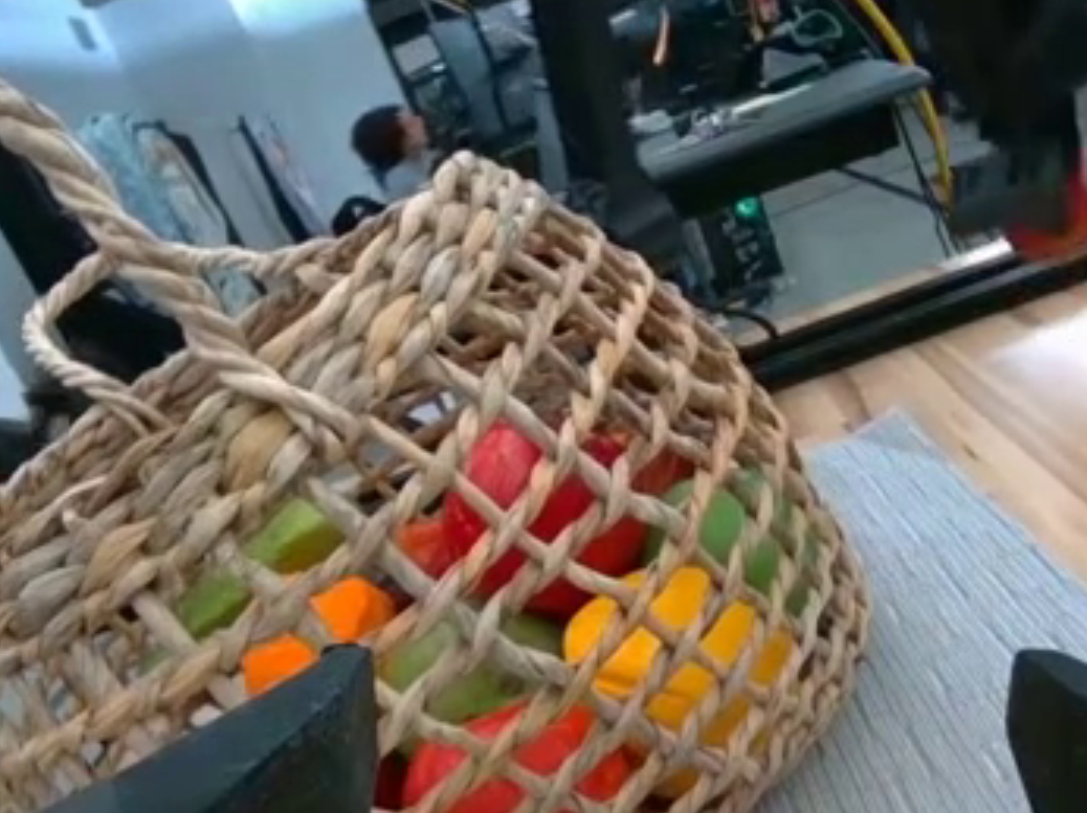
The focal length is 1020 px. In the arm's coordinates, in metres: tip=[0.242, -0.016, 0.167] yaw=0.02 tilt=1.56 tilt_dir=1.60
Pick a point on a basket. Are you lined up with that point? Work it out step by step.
Basket: at (466, 328)
Spot straight below the gripper: below the picture
Error right in the picture ≈ -0.047 m
Error up in the picture ≈ 0.180 m
Picture right, in the arm's axes = (cos(yaw), sin(yaw)) = (cos(0.02), sin(0.02)) = (1.000, 0.020)
Picture up, in the arm's axes = (-sin(yaw), cos(yaw)) = (-0.020, 1.000)
Move = error right · picture right + error up · picture up = -0.047 · (1.000, 0.020) + 0.180 · (-0.020, 1.000) = (-0.051, 0.179) m
Target = tip + move = (0.242, -0.016) + (-0.051, 0.179) = (0.191, 0.163) m
Length of the move = √((-0.051)² + 0.179²) = 0.186 m
Lined up (within 0.02 m)? 0.186 ≥ 0.02, so no
